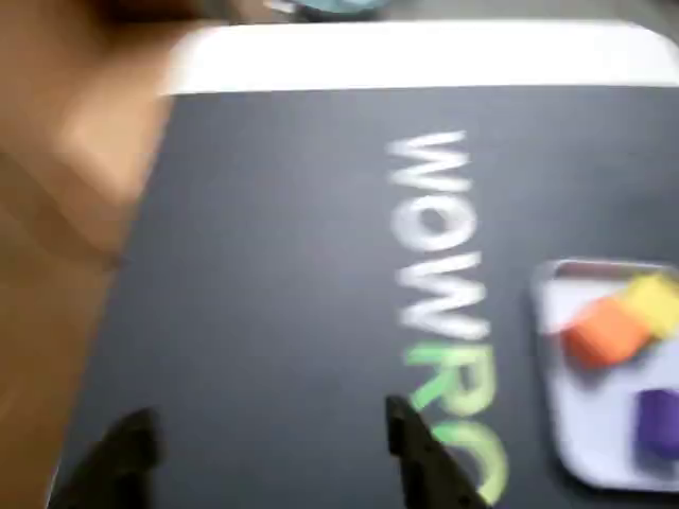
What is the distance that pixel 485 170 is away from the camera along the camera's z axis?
25.6 centimetres

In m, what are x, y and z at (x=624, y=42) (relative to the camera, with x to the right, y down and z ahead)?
(0.258, -0.195, 0.325)

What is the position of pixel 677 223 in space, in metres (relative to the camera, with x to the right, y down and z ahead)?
(0.226, -0.024, 0.242)

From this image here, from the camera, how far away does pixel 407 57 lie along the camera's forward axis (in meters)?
0.312

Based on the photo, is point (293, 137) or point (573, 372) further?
point (293, 137)

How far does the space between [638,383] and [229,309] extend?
21.7 centimetres

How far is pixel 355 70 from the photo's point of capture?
0.999 ft

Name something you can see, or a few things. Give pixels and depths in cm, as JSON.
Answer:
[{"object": "tray", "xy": [549, 330], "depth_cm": 20.1}]

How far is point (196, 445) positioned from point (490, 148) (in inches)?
10.18

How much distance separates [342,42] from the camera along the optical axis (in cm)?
31.9

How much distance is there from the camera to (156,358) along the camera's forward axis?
0.629 feet

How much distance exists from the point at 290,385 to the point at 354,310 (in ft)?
0.176

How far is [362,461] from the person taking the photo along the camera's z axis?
0.571 feet

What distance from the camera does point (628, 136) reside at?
27.1cm

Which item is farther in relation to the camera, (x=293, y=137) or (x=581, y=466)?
(x=293, y=137)

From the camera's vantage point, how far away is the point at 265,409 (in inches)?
7.17

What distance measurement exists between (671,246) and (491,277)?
0.124 m
